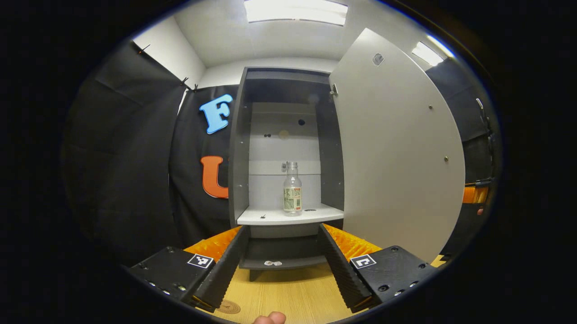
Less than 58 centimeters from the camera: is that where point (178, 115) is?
No.
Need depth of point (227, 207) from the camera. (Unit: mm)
Estimated at 797 millimeters.
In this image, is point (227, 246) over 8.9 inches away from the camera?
No.
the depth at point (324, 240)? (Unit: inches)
The camera is 4.7 inches from point (324, 240).
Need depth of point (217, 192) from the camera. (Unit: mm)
The depth is 808 millimeters.
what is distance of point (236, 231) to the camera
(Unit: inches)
5.1 inches or so.
